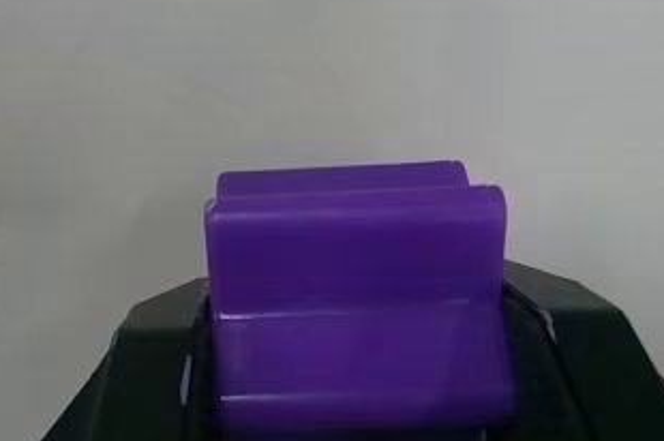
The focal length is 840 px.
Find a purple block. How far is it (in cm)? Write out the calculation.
Pixel: (354, 294)
Opposite edges: (215, 316), (500, 302)
Span in the image = √((500 − 215)² + (316 − 302)²) = 285 px
Actual span ≈ 2.9 cm
Depth = focal length × actual span ÷ span in the image = 840 × 2.9 ÷ 285 = 8.5 cm
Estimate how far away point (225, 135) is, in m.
0.121
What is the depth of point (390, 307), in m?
0.084
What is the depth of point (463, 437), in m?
0.086
